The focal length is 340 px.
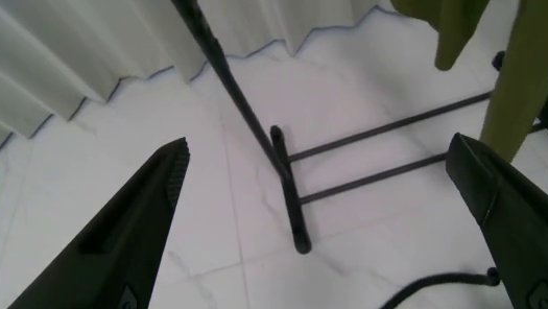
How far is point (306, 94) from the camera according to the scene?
1131 mm

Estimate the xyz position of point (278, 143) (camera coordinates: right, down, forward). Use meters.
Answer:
(0.015, -0.033, 1.022)

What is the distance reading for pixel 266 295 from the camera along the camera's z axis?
2.716ft

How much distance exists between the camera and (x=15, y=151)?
4.587ft

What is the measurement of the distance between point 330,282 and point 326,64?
73.3 cm

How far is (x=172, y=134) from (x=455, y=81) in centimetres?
93.5

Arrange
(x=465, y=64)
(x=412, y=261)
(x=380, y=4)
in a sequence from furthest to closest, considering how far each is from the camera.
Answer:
1. (x=380, y=4)
2. (x=465, y=64)
3. (x=412, y=261)

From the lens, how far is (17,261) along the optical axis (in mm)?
1102

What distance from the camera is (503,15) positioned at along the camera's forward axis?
1.072 meters

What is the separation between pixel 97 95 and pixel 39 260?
60.3cm

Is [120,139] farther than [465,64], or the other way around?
[120,139]

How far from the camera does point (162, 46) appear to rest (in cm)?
116.7

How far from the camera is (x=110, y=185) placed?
3.812 feet

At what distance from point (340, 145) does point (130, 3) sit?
2.527ft

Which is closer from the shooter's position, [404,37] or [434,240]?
[434,240]

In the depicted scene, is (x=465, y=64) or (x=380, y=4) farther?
(x=380, y=4)

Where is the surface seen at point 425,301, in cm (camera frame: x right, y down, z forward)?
(33.5, 32.5, 72.3)

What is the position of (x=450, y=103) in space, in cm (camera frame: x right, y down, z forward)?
(51.6, -14.8, 95.6)

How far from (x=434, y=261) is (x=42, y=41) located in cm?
131.3

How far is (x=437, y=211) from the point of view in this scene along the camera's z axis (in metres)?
0.819

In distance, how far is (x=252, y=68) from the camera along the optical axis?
1.273m

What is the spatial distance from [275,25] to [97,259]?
1.225 m

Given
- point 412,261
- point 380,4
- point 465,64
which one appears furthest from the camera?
point 380,4
